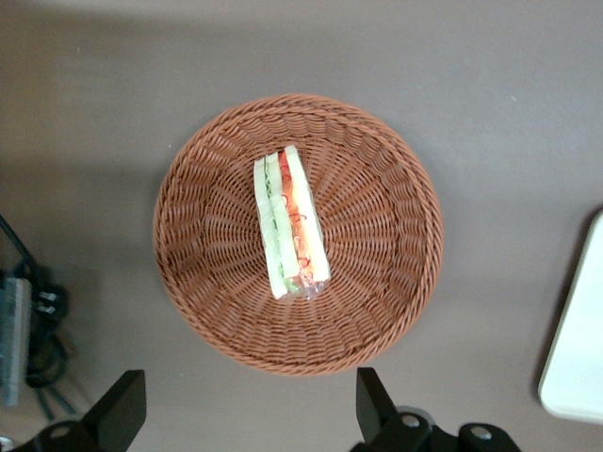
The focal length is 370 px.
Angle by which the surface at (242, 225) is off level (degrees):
8
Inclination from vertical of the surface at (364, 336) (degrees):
31
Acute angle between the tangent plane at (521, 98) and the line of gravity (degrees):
90
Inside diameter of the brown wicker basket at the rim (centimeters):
27.3
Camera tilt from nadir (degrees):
12
